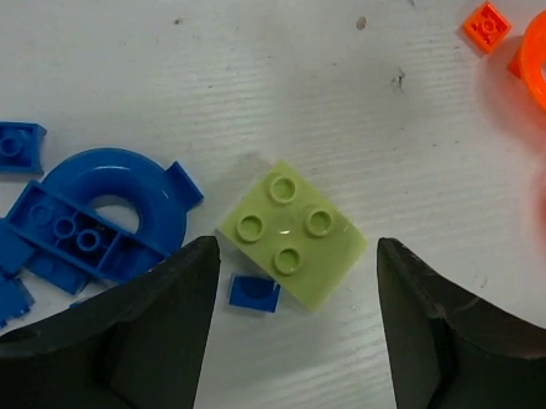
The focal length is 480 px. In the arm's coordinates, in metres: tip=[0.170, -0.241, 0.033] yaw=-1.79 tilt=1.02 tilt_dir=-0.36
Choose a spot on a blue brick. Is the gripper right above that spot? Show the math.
Blue brick: at (11, 145)
Going straight down, the gripper lands at: (297, 249)
Gap right in the picture: about -0.092 m
Gap up in the picture: about 0.034 m
Picture right, in the arm's axes = (cos(yaw), sin(yaw)) = (cos(-1.79), sin(-1.79)) = (-0.217, -0.976)
Picture up, in the arm's axes = (-sin(yaw), cos(yaw)) = (0.976, -0.217)
Move = gap right * picture right + gap up * picture up = -0.092 * (-0.217, -0.976) + 0.034 * (0.976, -0.217) = (0.053, 0.082) m
Target = tip + move = (0.170, -0.241) + (0.053, 0.082) = (0.223, -0.159) m
Length of the move = sqrt(0.053^2 + 0.082^2) = 0.098 m
Lined up (within 0.02 m)? 0.098 >= 0.02, so no
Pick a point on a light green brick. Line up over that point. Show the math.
Light green brick: at (288, 229)
Going straight down, the gripper lands at: (297, 249)
Gap right in the picture: about -0.003 m
Gap up in the picture: about 0.006 m
Picture right, in the arm's axes = (cos(yaw), sin(yaw)) = (cos(-1.79), sin(-1.79)) = (-0.217, -0.976)
Picture up, in the arm's axes = (-sin(yaw), cos(yaw)) = (0.976, -0.217)
Move = gap right * picture right + gap up * picture up = -0.003 * (-0.217, -0.976) + 0.006 * (0.976, -0.217) = (0.007, 0.002) m
Target = tip + move = (0.170, -0.241) + (0.007, 0.002) = (0.177, -0.239) m
Length of the move = sqrt(0.007^2 + 0.002^2) = 0.007 m
Lined up to begin with (within 0.02 m)? 0.007 < 0.02, so yes
